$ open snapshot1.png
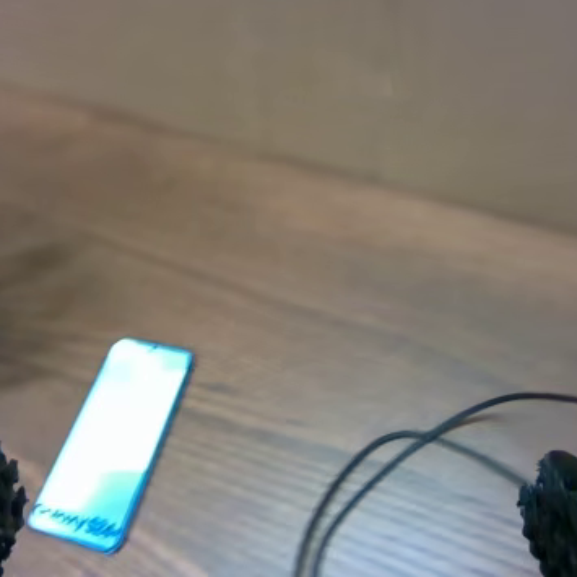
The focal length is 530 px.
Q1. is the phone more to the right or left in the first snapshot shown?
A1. left

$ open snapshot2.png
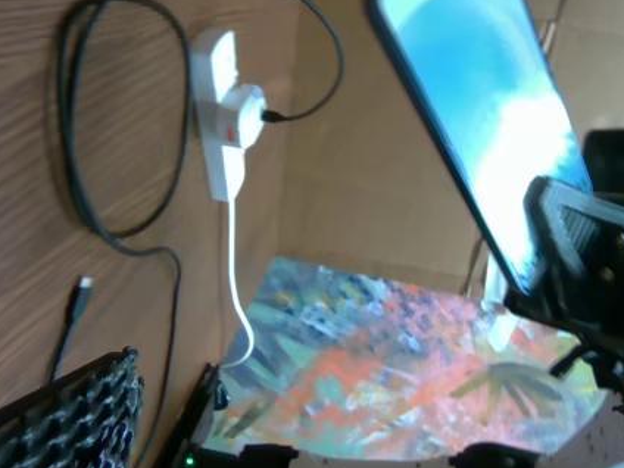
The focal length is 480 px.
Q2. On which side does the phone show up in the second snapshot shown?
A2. right

